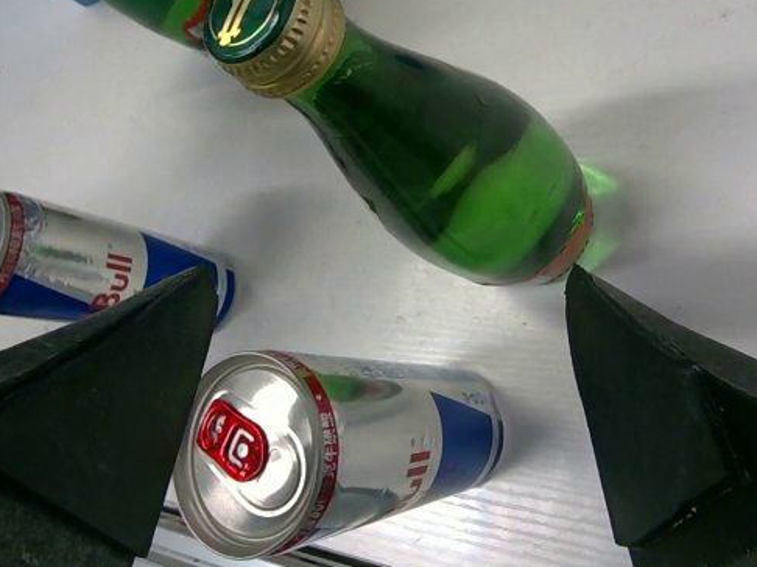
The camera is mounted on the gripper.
the green bottle seen at (x=457, y=165) width, estimated ... 4.2 centimeters.
the green bottle seen at (x=457, y=165) z distance from camera ... 16.8 centimeters.
the blue-silver can seen at (x=14, y=253) distance from viewpoint ... 24.7 centimeters.
measured distance the green bottle seen at (x=457, y=165) to the blue-silver can seen at (x=14, y=253) ... 19.3 centimeters.
